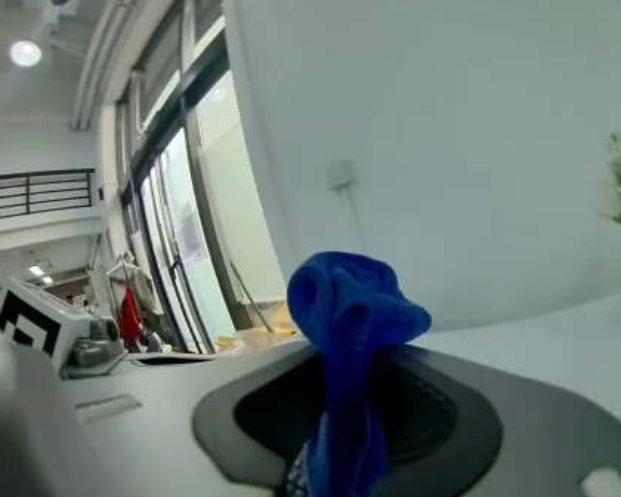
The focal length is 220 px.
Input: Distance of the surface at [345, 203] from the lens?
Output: 71.5 cm
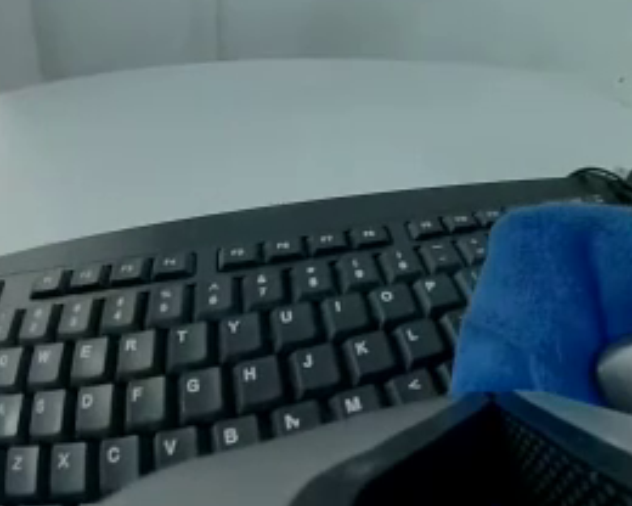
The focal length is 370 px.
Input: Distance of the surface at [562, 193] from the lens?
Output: 18.4 cm
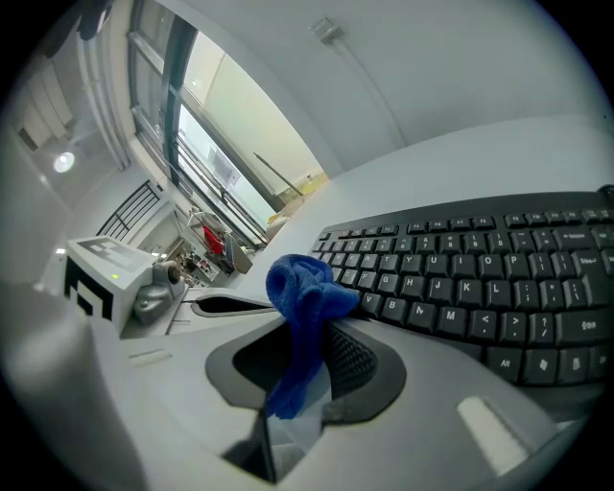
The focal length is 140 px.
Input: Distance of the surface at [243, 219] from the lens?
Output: 217.1 cm
